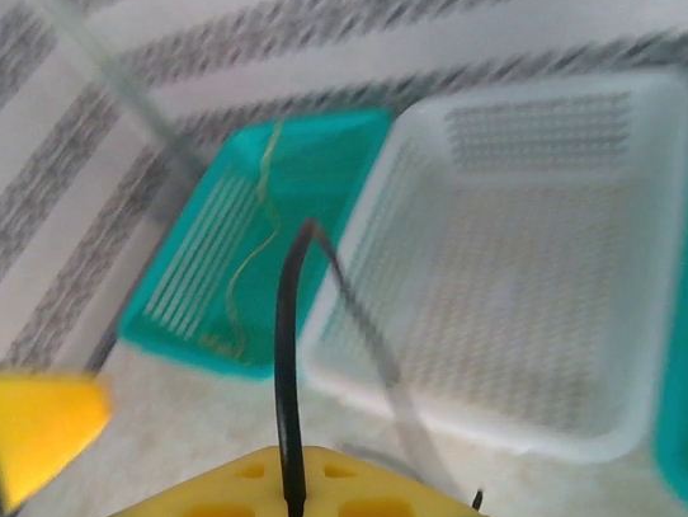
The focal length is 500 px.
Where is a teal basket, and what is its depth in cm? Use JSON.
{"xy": [201, 310], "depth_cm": 68.0}
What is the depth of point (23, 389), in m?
0.19
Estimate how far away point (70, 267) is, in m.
0.78
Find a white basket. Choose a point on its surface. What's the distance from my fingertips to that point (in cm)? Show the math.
Where the fingertips would meet: pixel (288, 472), depth ≈ 9.3 cm
White basket: pixel (510, 243), depth ≈ 51.4 cm
Forward = object depth - fingertip depth = 51.4 - 9.3 = 42.1 cm
Right of the fingertips ≈ 23.3 cm
Down from the fingertips ≈ -7.7 cm
Total distance = √(forward² + right² + down²) = √(42.1² + 23.3² + (-7.7)²) = 48.7 cm
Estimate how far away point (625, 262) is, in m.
0.44
